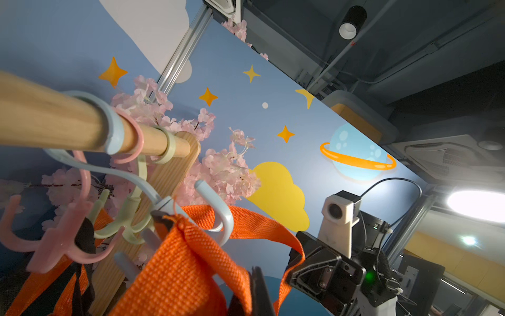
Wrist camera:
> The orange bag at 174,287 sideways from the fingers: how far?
Approximately 33 mm to the left.
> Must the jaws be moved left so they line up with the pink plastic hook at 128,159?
yes
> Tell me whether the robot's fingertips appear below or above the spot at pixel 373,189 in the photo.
In the photo, the robot's fingertips are below the spot at pixel 373,189.
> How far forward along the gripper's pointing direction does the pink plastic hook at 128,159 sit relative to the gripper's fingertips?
Something like 70 mm.
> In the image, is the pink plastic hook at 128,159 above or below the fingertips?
The pink plastic hook at 128,159 appears above the fingertips in the image.
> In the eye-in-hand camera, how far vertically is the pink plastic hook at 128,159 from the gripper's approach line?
About 29 mm up.
